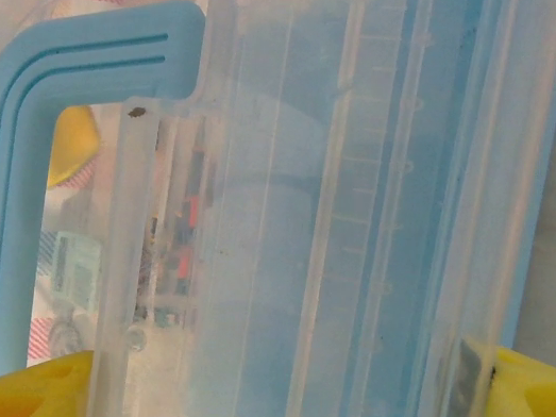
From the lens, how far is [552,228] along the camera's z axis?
0.564 ft

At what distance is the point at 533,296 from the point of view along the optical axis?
0.174m

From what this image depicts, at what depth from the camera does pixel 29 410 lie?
2.52 inches

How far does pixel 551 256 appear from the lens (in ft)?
0.561

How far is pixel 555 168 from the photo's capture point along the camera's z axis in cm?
17.4

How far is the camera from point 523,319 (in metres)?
0.177
